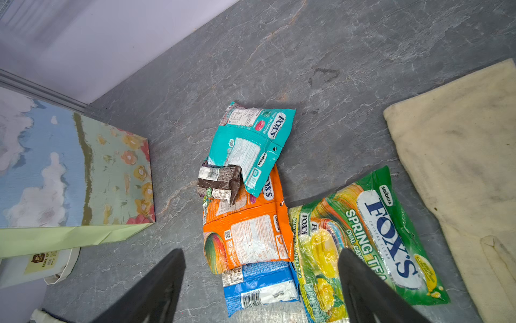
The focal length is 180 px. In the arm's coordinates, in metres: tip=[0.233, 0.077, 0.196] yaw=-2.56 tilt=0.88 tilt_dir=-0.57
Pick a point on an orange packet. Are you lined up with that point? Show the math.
Orange packet: at (248, 231)
Going straight down, the gripper lands at: (313, 234)
Error right in the image ≈ -0.089 m
Error up in the image ≈ 0.002 m
Image right, in the arm's axes = (cos(yaw), sin(yaw)) = (cos(-2.56), sin(-2.56)) = (-0.836, -0.549)
Image up, in the arm's axes = (-sin(yaw), cos(yaw)) = (0.549, -0.836)
Move = error right · image right + error up · image up = -0.089 · (-0.836, -0.549) + 0.002 · (0.549, -0.836) = (0.076, 0.047) m
Target = tip + move = (0.233, 0.077) + (0.076, 0.047) = (0.309, 0.124) m
Length of the move = √(0.076² + 0.047²) = 0.089 m
Lined up (within 0.02 m)? 0.089 ≥ 0.02, so no
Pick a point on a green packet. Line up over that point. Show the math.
Green packet: at (359, 219)
Going straight down, the gripper lands at: (313, 234)
Error right in the image ≈ 0.053 m
Error up in the image ≈ 0.018 m
Image right, in the arm's axes = (cos(yaw), sin(yaw)) = (cos(-2.56), sin(-2.56)) = (-0.836, -0.549)
Image up, in the arm's axes = (-sin(yaw), cos(yaw)) = (0.549, -0.836)
Move = error right · image right + error up · image up = 0.053 · (-0.836, -0.549) + 0.018 · (0.549, -0.836) = (-0.034, -0.044) m
Target = tip + move = (0.233, 0.077) + (-0.034, -0.044) = (0.199, 0.033) m
Length of the move = √((-0.034)² + (-0.044)²) = 0.056 m
Lined up before the move (within 0.02 m)? 0.056 ≥ 0.02, so no
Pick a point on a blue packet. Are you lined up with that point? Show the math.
Blue packet: at (253, 131)
Going straight down, the gripper lands at: (313, 234)
Error right in the image ≈ -0.071 m
Error up in the image ≈ 0.136 m
Image right, in the arm's axes = (cos(yaw), sin(yaw)) = (cos(-2.56), sin(-2.56)) = (-0.836, -0.549)
Image up, in the arm's axes = (-sin(yaw), cos(yaw)) = (0.549, -0.836)
Move = error right · image right + error up · image up = -0.071 · (-0.836, -0.549) + 0.136 · (0.549, -0.836) = (0.134, -0.075) m
Target = tip + move = (0.233, 0.077) + (0.134, -0.075) = (0.367, 0.002) m
Length of the move = √(0.134² + (-0.075)²) = 0.154 m
Lined up (within 0.02 m)? 0.154 ≥ 0.02, so no
